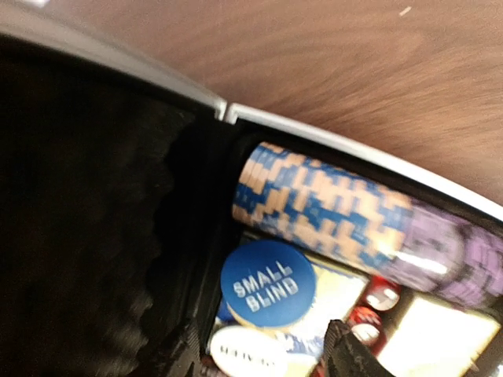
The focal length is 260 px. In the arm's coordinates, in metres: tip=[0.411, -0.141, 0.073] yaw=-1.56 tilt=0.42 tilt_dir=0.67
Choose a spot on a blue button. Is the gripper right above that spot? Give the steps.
Blue button: pixel (268, 279)
Spot straight below the gripper: (277, 299)
Error right in the picture ≈ -0.004 m
Error up in the picture ≈ 0.011 m
Picture right, in the arm's axes = (cos(yaw), sin(yaw)) = (cos(-1.56), sin(-1.56)) = (0.011, -1.000)
Picture up, in the arm's axes = (-sin(yaw), cos(yaw)) = (1.000, 0.011)
Move = error right · picture right + error up · picture up = -0.004 · (0.011, -1.000) + 0.011 · (1.000, 0.011) = (0.011, 0.004) m
Target = tip + move = (0.411, -0.141) + (0.011, 0.004) = (0.422, -0.137) m
Length of the move = √(0.011² + 0.004²) = 0.012 m
Lined up (within 0.02 m)? 0.012 < 0.02, so yes
